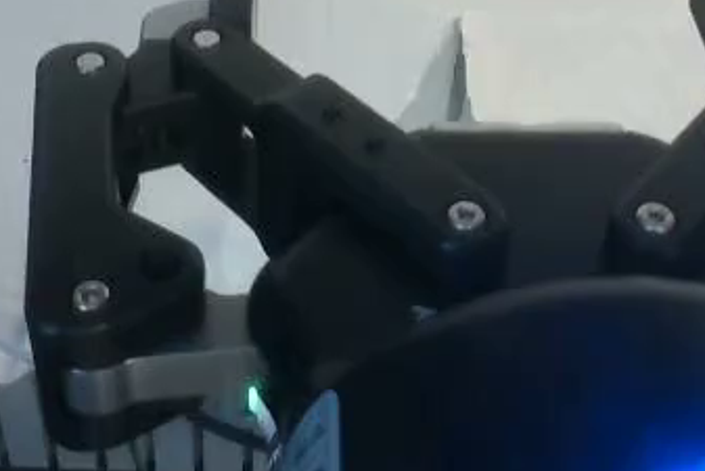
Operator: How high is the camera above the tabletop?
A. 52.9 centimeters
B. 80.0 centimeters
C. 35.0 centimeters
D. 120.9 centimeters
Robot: A.
